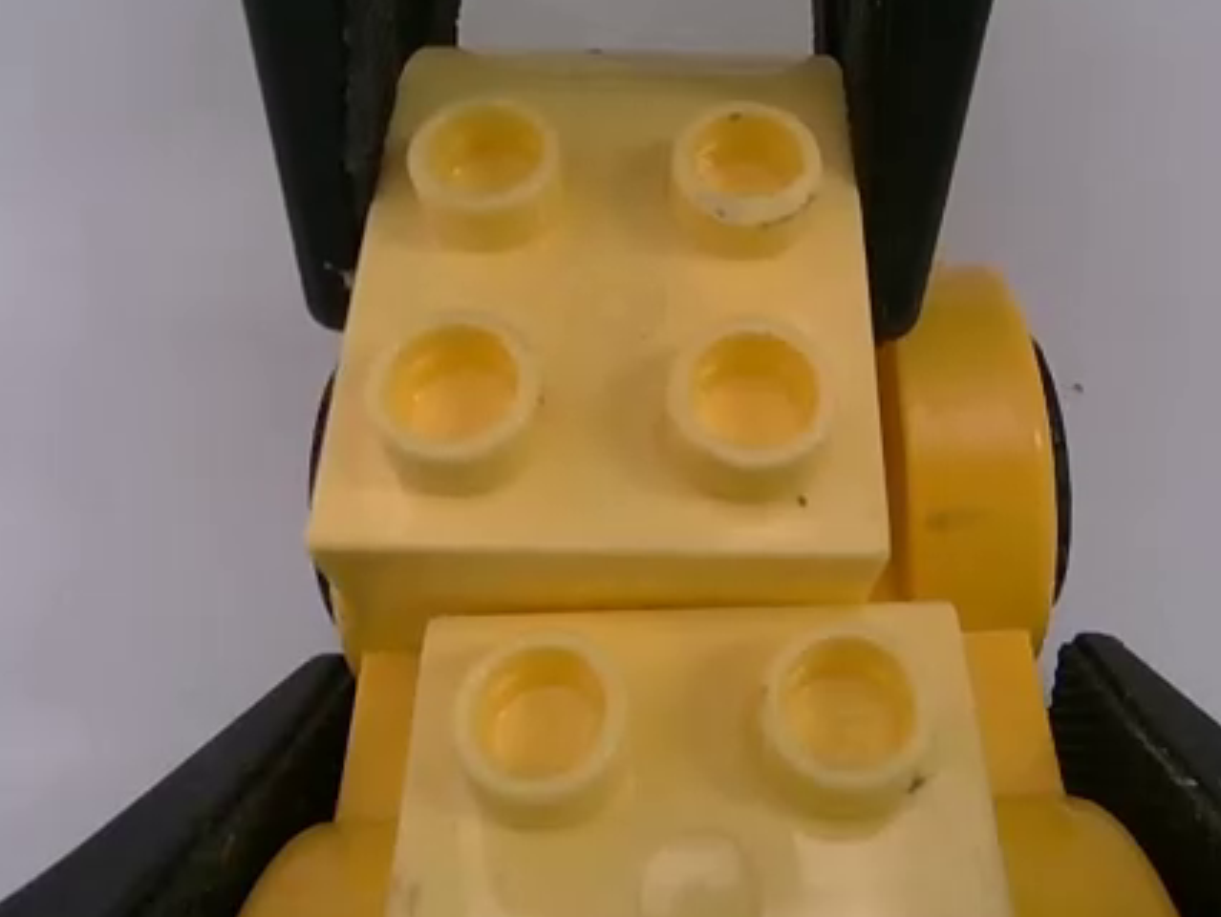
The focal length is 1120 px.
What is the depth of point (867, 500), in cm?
6.4
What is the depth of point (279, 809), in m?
0.07
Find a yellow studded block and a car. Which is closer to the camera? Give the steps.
Yellow studded block: at (695, 812), depth: about 5.8 cm
Car: at (970, 465), depth: about 8.1 cm
Comparison: 5.8 < 8.1
Closer: yellow studded block
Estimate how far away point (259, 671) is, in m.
0.11
